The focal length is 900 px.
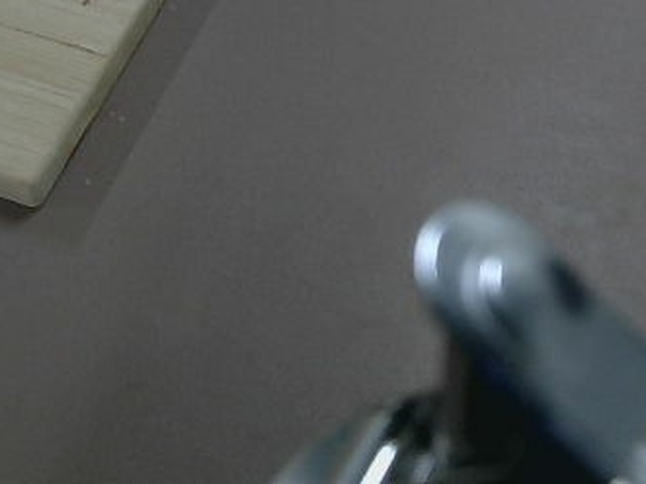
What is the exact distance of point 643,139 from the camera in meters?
0.373

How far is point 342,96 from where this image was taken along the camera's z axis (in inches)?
14.66

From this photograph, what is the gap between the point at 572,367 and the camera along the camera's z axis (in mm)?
197

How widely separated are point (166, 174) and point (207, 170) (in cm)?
1.6

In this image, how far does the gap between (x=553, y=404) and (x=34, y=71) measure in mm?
245

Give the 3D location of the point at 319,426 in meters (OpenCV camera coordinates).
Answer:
(-0.001, 0.061, 0.305)

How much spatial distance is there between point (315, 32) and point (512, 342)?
22.7cm

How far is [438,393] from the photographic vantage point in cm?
23.8

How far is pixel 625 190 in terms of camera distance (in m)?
0.359

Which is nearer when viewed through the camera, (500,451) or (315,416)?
(500,451)

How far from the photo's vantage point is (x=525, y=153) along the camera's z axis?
36.4 centimetres

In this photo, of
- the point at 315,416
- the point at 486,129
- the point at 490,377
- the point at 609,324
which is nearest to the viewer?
the point at 490,377

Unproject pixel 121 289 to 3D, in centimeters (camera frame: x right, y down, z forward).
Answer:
(-7.1, 1.7, 32.3)

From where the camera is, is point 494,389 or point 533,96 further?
point 533,96

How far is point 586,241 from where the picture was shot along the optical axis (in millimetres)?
346

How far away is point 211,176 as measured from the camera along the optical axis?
0.349 m

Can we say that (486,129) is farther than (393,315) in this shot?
Yes

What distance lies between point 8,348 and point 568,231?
208 millimetres

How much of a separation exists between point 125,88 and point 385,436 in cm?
19.1

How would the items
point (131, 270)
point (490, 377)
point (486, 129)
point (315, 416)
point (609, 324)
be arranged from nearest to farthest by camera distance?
point (490, 377), point (609, 324), point (315, 416), point (131, 270), point (486, 129)

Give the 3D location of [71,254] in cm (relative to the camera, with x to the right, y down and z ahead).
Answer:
(-9.0, 0.4, 32.9)

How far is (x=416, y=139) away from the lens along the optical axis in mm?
365

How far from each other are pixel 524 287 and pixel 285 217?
0.493 feet
